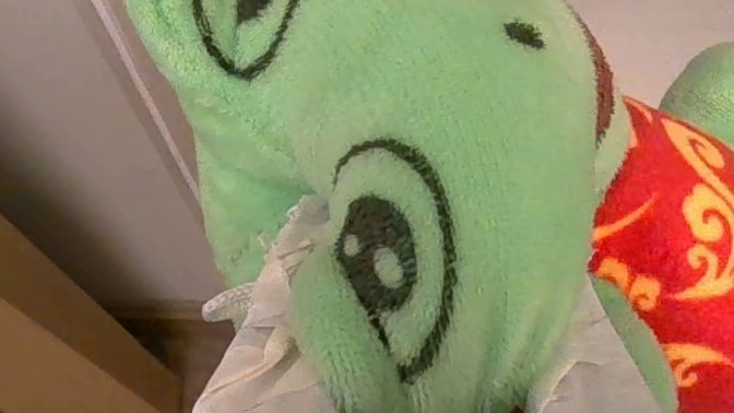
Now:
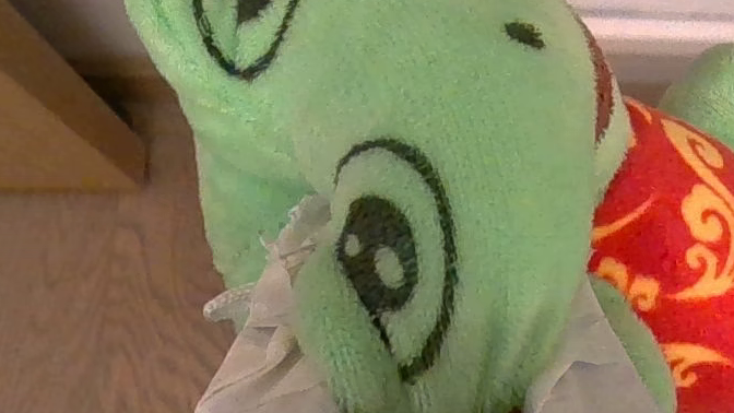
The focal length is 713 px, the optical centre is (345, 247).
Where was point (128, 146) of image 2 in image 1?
[161, 383]
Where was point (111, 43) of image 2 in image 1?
[150, 289]
